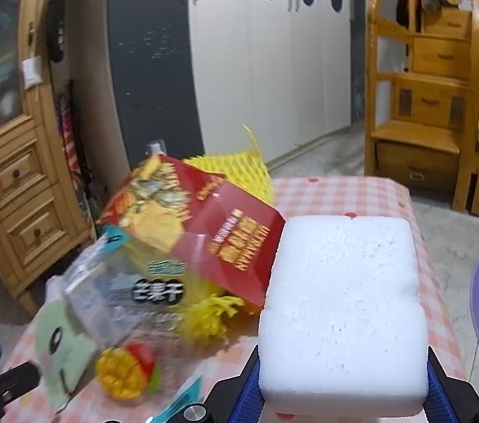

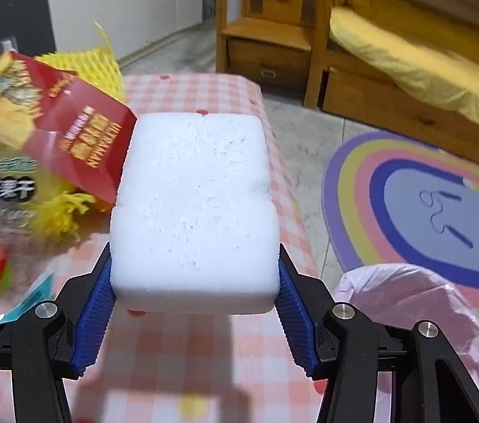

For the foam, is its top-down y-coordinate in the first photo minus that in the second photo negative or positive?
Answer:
positive
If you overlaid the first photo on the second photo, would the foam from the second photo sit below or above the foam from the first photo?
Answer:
above
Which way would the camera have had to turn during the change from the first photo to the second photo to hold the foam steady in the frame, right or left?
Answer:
left
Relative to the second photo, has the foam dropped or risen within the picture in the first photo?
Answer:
dropped
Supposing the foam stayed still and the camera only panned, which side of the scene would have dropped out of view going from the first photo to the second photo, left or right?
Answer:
left
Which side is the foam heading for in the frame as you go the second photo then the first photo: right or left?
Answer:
right
